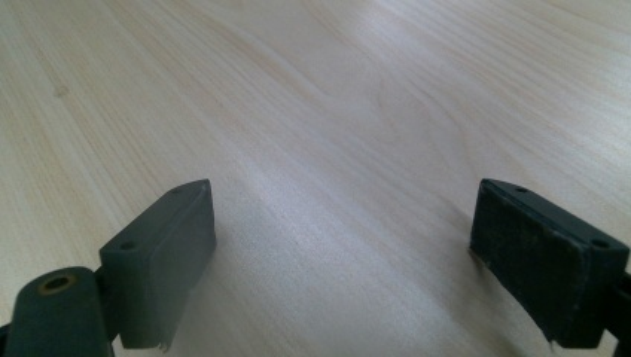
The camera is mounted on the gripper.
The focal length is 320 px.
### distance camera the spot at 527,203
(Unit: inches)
2.8 in, roughly.

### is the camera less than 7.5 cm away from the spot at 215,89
No.

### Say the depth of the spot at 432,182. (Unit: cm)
Its depth is about 11.2 cm.

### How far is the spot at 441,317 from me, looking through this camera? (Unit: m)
It's 0.091 m away.

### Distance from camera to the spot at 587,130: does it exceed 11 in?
No.

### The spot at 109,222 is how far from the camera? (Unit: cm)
Close to 10.7 cm.

